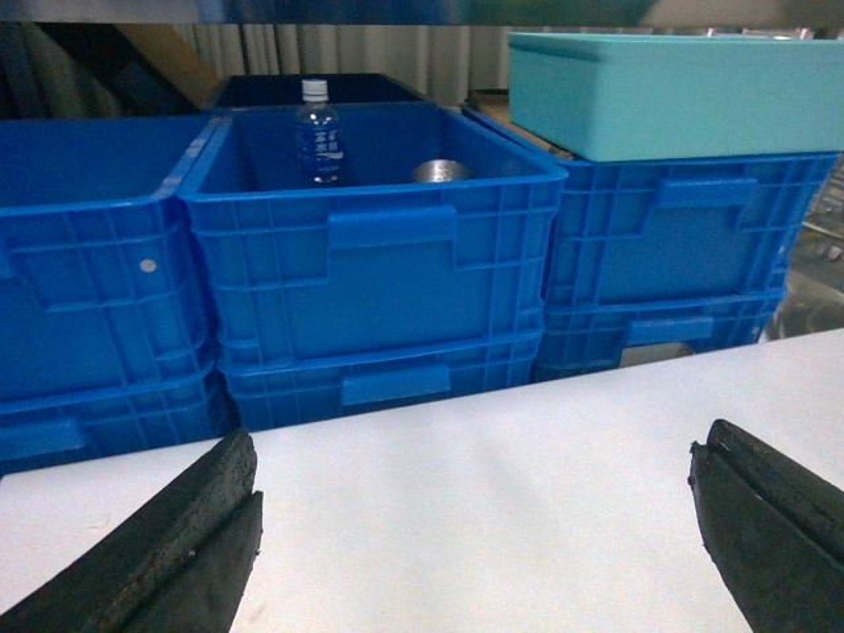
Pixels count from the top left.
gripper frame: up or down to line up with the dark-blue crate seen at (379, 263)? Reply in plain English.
In gripper coordinates, pointing straight at the dark-blue crate seen at (379, 263) requires the gripper to move down.
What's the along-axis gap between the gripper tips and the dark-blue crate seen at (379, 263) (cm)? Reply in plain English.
Around 33.9 centimetres to go.
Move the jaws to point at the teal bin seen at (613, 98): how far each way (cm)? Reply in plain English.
15.0 centimetres to the right and 0.7 centimetres up should do it.
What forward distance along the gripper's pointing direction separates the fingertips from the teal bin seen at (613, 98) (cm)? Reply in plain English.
42.3 centimetres forward.
